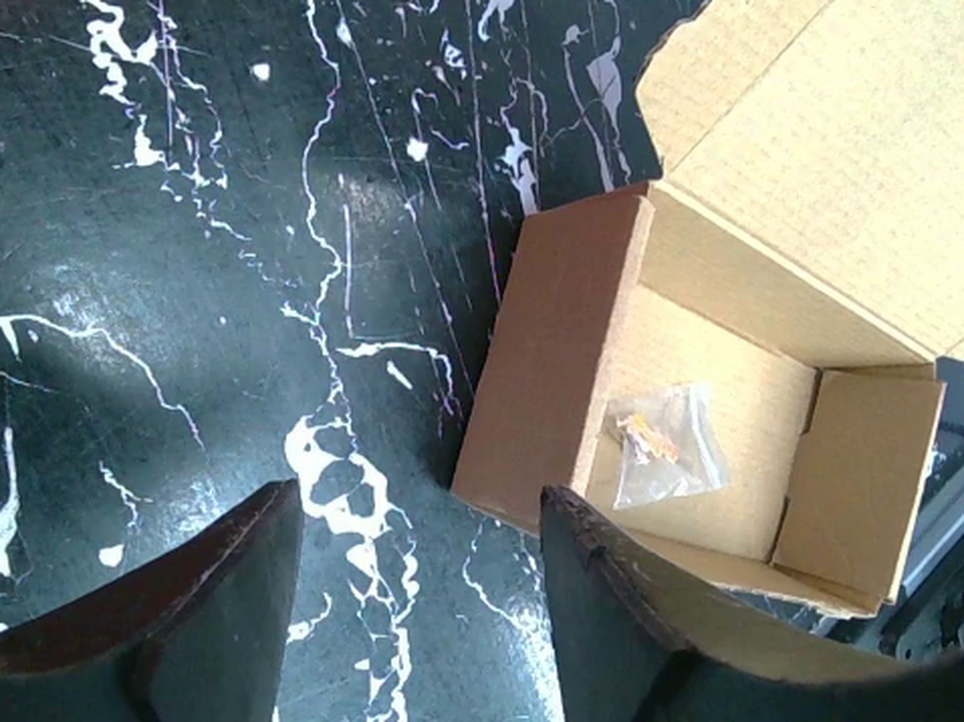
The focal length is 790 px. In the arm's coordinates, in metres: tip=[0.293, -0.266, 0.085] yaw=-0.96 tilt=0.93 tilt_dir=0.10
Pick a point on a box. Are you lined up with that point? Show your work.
Box: at (852, 224)
Spot straight below the gripper: (267, 449)
Offset right in the image ≈ 0.160 m
Offset up in the image ≈ 0.065 m
Image right, in the arm's axes = (cos(yaw), sin(yaw)) = (cos(-0.96), sin(-0.96)) = (0.574, -0.819)
Image up, in the arm's axes = (-sin(yaw), cos(yaw)) = (0.819, 0.574)
Move = offset right × image right + offset up × image up = 0.160 × (0.574, -0.819) + 0.065 × (0.819, 0.574) = (0.145, -0.094) m
Goal = tip + move = (0.293, -0.266) + (0.145, -0.094) = (0.438, -0.360) m
Length of the move = √(0.145² + (-0.094)²) = 0.173 m
Lined up (within 0.02 m)? 0.173 ≥ 0.02, so no
